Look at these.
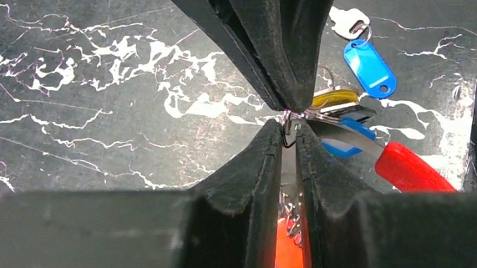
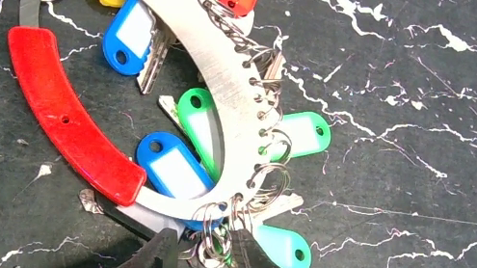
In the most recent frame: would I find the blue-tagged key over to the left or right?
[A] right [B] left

B

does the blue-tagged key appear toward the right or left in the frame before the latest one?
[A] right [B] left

A

